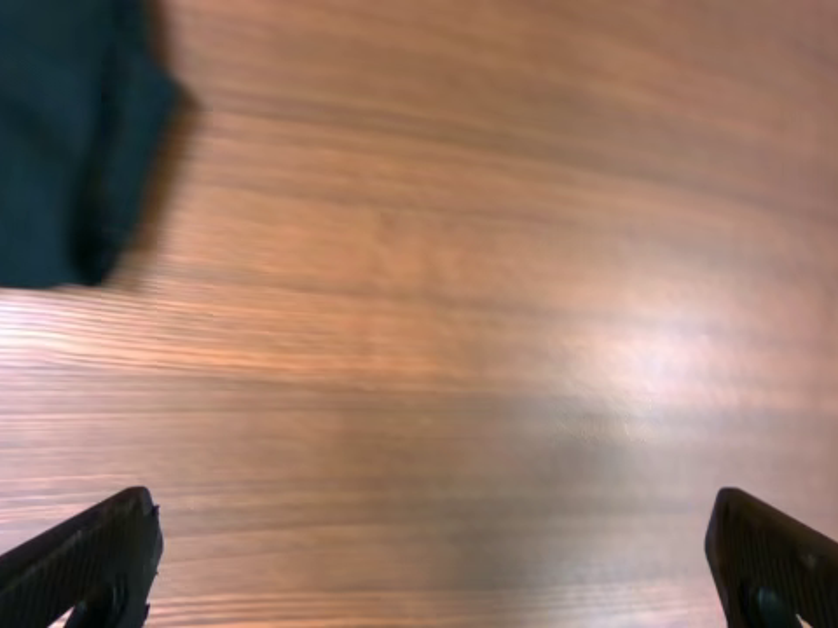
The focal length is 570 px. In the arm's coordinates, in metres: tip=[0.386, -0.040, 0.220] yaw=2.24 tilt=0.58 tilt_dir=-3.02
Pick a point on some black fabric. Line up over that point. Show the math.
Black fabric: at (27, 95)
Where the gripper would land: (300, 385)
Gap right in the image ≈ -0.123 m
Gap up in the image ≈ 0.134 m
Image right, in the arm's axes = (cos(yaw), sin(yaw)) = (cos(2.24), sin(2.24)) = (-0.620, 0.784)
Image up, in the arm's axes = (-sin(yaw), cos(yaw)) = (-0.784, -0.620)
Move = gap right × image right + gap up × image up = -0.123 × (-0.620, 0.784) + 0.134 × (-0.784, -0.620) = (-0.029, -0.180) m
Goal = tip + move = (0.386, -0.040) + (-0.029, -0.180) = (0.357, -0.220) m
Distance to move = √((-0.029)² + (-0.180)²) = 0.182 m
Lined up before moving (within 0.02 m)? 0.182 ≥ 0.02, so no
